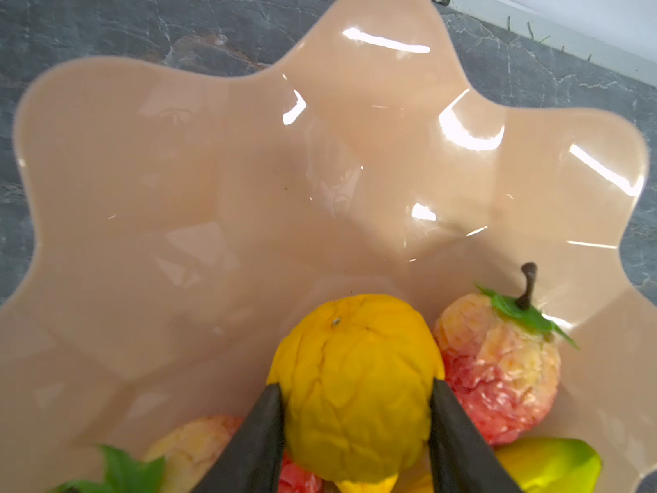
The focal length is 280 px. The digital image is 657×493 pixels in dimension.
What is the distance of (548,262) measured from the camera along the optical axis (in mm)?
117

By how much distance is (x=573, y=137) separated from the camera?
0.318 feet

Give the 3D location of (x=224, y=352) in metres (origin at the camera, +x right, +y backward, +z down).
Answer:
(-0.047, -0.130, 0.045)

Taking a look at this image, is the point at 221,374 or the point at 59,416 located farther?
the point at 221,374

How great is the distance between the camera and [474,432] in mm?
68

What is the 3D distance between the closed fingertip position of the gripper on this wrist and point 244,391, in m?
0.059

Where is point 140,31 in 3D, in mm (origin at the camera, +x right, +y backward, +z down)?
(-94, -145, -101)

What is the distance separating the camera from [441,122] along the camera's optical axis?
0.347 ft

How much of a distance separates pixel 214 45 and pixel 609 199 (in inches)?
7.60

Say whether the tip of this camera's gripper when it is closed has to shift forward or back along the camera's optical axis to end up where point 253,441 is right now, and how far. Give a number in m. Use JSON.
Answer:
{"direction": "back", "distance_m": 0.024}

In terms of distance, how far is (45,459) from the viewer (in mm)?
95

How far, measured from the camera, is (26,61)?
0.140m

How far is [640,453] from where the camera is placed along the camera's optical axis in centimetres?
10.5

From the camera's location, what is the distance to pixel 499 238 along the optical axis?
4.87 inches

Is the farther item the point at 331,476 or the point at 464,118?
the point at 464,118

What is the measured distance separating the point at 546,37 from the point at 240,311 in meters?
0.267

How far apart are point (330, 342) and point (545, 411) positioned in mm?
90

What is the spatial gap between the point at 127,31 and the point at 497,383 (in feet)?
0.739

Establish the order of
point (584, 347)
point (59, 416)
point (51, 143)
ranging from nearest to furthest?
1. point (51, 143)
2. point (59, 416)
3. point (584, 347)

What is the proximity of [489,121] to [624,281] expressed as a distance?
85mm

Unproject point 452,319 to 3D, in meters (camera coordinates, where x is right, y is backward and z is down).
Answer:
(0.049, -0.105, 0.027)

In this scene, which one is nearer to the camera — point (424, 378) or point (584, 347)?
point (424, 378)

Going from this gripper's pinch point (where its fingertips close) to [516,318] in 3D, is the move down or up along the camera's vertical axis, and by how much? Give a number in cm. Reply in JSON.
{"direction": "up", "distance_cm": 2.5}

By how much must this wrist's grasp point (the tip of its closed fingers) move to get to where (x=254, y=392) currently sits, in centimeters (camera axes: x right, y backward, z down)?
(-4.0, -3.8, 1.4)

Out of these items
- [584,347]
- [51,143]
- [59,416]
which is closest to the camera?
[51,143]

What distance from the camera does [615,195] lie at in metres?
0.098

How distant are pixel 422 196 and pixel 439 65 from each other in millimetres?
49
